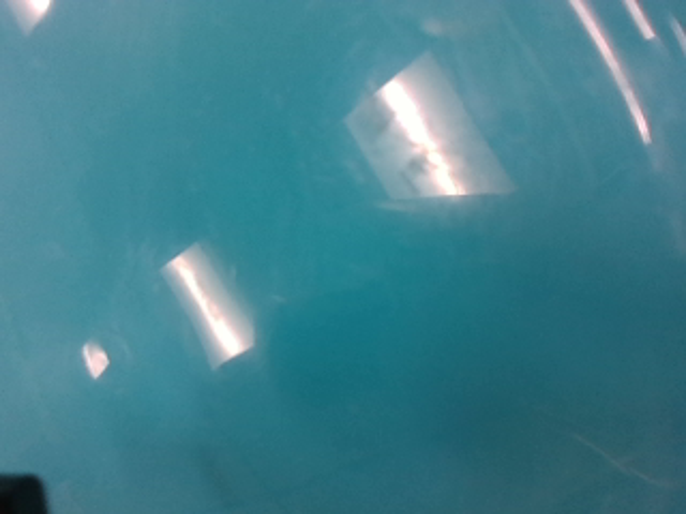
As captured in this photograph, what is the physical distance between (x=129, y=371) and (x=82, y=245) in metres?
0.02

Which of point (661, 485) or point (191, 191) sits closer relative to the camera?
point (661, 485)

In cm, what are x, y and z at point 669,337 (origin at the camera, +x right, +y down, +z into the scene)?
(3.0, 0.8, 6.2)

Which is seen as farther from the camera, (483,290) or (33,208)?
(33,208)

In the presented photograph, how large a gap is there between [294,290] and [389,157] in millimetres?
20

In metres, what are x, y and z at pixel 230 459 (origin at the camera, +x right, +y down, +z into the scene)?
(-0.016, 0.027, 0.087)

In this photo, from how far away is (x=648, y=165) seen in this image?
6.1cm

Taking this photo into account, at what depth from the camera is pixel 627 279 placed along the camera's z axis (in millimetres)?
63

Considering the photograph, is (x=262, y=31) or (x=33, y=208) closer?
(x=262, y=31)

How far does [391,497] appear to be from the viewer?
77 mm

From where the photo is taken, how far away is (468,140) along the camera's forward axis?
6.8 centimetres

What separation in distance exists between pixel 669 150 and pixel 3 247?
93 mm

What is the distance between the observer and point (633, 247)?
0.205 feet

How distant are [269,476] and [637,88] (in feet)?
0.20

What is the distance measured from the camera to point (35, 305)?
100mm

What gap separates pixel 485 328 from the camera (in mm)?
70

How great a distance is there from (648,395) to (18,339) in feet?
0.29

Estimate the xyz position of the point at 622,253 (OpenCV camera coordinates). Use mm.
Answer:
(26, 0, 63)

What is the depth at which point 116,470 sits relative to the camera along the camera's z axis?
96 mm

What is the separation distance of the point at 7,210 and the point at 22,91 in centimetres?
1.8

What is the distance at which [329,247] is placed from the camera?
7.7cm
